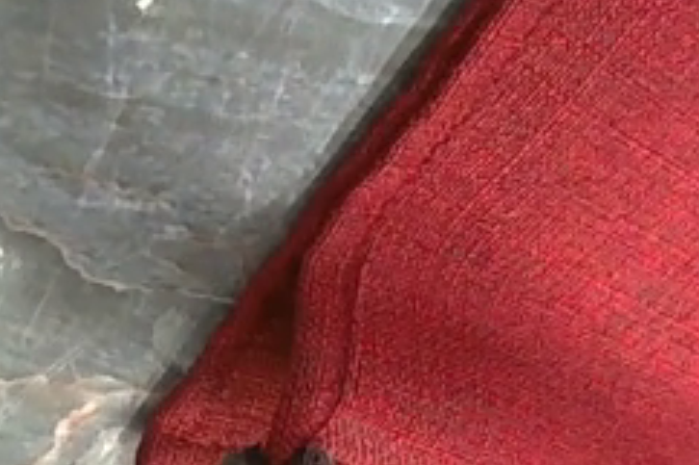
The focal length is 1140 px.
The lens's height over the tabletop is 11.7 cm.
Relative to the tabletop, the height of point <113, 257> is 0.0 cm.
